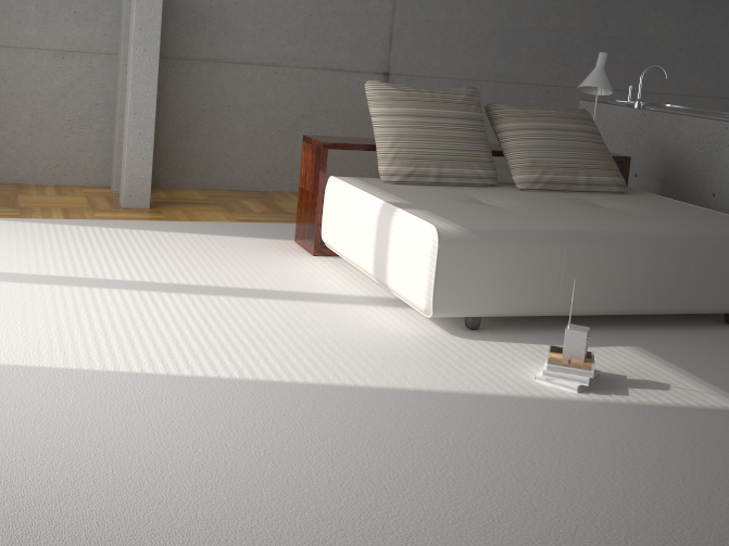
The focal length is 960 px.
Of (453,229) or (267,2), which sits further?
(267,2)

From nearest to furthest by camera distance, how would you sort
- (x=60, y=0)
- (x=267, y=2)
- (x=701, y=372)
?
(x=701, y=372)
(x=60, y=0)
(x=267, y=2)

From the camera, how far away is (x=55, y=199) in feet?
23.1

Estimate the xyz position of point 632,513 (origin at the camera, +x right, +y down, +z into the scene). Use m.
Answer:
(0.80, 0.71, 3.06)

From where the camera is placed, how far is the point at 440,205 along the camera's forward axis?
512cm

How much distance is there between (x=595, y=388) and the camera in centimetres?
414

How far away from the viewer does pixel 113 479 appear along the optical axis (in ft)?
9.54

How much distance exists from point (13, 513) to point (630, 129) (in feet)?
19.7

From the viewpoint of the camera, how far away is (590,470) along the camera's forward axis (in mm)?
3329

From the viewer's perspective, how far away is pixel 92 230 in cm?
613

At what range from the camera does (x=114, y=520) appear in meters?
2.68

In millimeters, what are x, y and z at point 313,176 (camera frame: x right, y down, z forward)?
(-321, -606, 6008)

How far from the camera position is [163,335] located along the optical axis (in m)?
4.23

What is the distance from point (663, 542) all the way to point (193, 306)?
8.29ft

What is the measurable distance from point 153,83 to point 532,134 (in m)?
2.73

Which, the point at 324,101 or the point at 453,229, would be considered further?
the point at 324,101

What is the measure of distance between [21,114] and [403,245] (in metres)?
4.07

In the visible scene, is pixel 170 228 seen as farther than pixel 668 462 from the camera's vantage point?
Yes

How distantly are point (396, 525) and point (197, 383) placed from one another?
46.7 inches

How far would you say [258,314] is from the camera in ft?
15.4

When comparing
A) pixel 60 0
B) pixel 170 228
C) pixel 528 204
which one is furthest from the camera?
pixel 60 0

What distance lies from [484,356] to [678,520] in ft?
4.77

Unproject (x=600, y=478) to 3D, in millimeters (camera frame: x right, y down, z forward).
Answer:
(761, 657, 3281)
